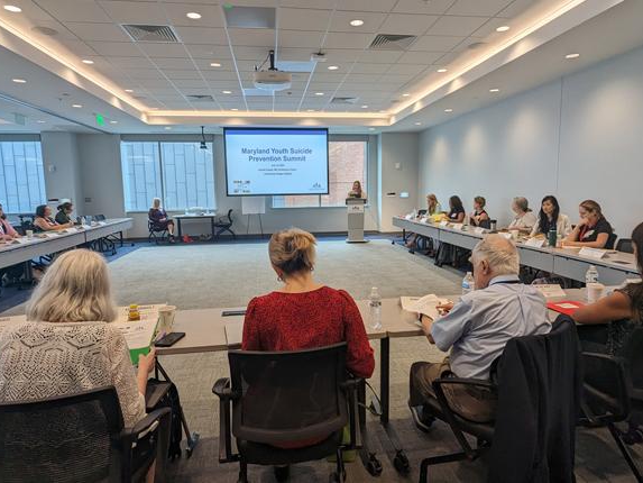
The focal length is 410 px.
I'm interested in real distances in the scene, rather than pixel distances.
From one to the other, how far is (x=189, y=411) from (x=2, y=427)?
5.24 ft

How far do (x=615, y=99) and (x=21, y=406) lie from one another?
618 cm

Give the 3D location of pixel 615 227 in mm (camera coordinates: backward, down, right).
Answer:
(-5049, -174, 3645)

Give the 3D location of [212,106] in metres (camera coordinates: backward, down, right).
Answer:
(-8.72, -2.83, -2.27)

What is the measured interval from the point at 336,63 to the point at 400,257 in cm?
383

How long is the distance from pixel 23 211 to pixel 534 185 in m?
12.4

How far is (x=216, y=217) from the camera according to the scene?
443 inches

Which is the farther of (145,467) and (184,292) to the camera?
(184,292)

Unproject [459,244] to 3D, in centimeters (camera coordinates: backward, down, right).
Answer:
(-605, 4, 204)

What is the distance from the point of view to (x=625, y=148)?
15.8 feet

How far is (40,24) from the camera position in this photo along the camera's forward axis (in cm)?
432

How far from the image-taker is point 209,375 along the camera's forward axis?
3149 mm

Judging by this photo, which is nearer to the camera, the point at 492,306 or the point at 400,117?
the point at 492,306

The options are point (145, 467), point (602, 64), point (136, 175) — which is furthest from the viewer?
point (136, 175)

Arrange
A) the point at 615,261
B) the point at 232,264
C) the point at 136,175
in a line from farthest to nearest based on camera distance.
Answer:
the point at 136,175
the point at 232,264
the point at 615,261

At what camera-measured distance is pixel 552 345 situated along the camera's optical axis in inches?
56.6

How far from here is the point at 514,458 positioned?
1.44 metres

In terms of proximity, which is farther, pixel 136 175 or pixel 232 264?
pixel 136 175

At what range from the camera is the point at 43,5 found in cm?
386

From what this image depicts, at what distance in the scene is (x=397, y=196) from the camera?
37.5 ft

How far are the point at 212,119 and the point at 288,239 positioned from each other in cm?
867

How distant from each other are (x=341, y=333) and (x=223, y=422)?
573 millimetres

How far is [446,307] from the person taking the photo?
7.23ft
